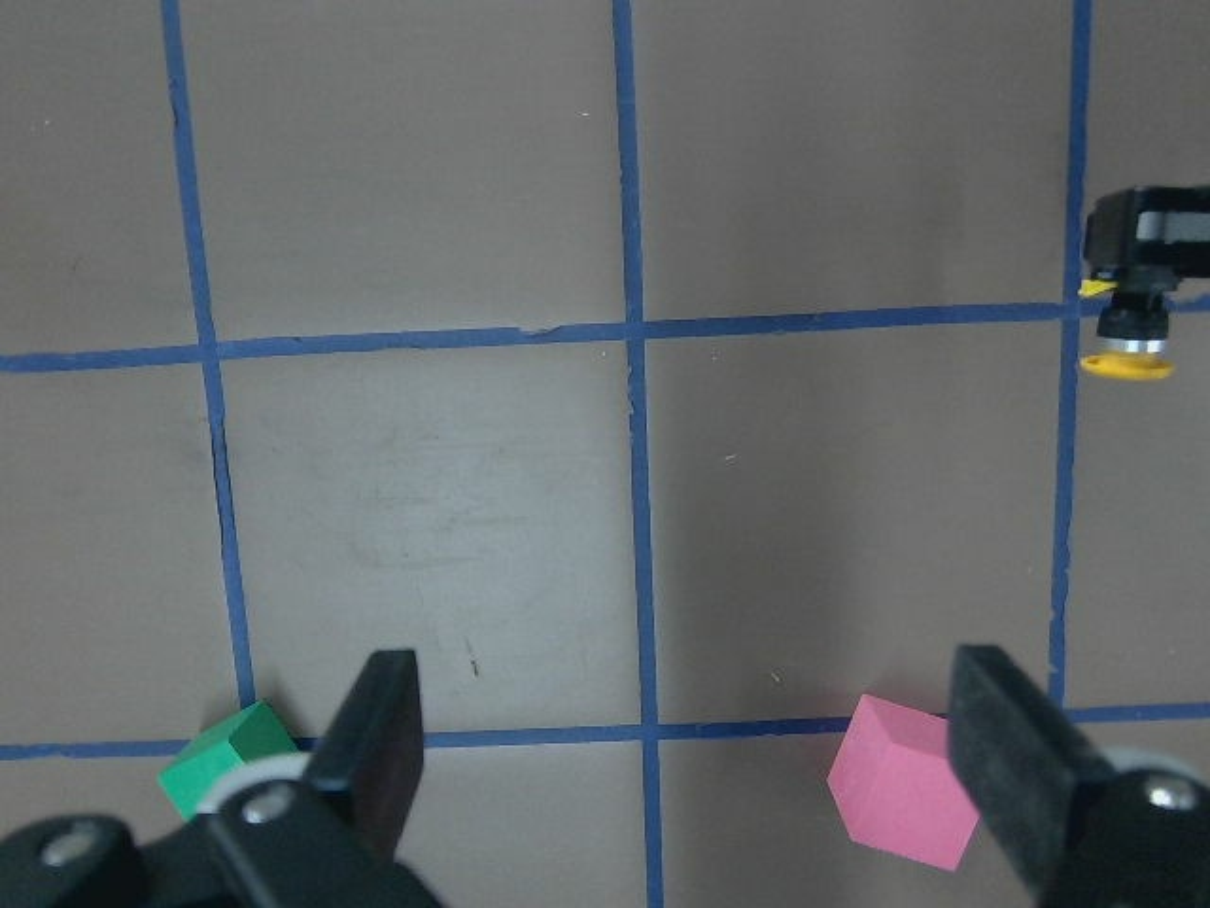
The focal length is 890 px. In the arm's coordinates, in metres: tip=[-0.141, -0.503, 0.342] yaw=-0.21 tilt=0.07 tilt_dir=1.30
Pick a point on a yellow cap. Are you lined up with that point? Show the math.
Yellow cap: at (1127, 367)
Where the gripper would land: (652, 438)
Error right in the picture ≈ 0.191 m
Error up in the picture ≈ 0.042 m
Picture right, in the arm's axes = (cos(yaw), sin(yaw)) = (cos(-0.21), sin(-0.21)) = (0.978, -0.208)
Picture up, in the arm's axes = (-sin(yaw), cos(yaw)) = (0.208, 0.978)
Move = error right * picture right + error up * picture up = 0.191 * (0.978, -0.208) + 0.042 * (0.208, 0.978) = (0.196, 0.001) m
Target = tip + move = (-0.141, -0.503) + (0.196, 0.001) = (0.055, -0.502) m
Distance to move = sqrt(0.196^2 + 0.001^2) = 0.196 m
Lined up (within 0.02 m)? 0.196 >= 0.02, so no
